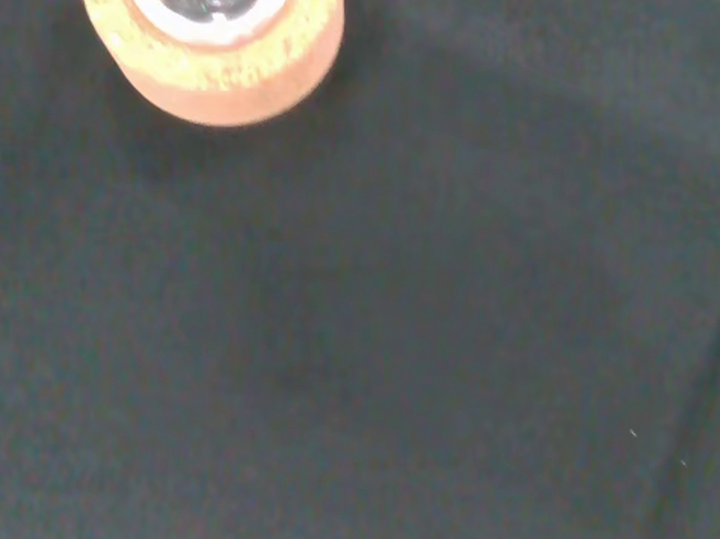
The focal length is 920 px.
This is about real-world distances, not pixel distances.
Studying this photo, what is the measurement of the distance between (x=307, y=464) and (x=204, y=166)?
0.100 m

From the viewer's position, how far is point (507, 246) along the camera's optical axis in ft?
0.970

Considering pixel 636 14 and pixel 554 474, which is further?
pixel 636 14

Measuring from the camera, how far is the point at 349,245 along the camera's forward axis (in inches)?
11.63

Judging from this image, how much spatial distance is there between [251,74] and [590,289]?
0.412 ft

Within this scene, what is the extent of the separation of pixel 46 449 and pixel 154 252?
6.7 cm

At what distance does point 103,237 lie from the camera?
0.969ft

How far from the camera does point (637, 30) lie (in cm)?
31.1

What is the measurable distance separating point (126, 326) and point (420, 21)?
14.0 cm

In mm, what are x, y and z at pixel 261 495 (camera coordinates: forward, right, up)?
(280, -29, -68)

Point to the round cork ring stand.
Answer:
(227, 82)

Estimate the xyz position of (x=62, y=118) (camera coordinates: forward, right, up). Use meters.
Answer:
(0.303, -0.097, 0.049)

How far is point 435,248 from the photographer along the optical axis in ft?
0.969

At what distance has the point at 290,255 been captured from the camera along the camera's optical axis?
29.4cm

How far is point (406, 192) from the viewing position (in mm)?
299

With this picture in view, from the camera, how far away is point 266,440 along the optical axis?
0.283m
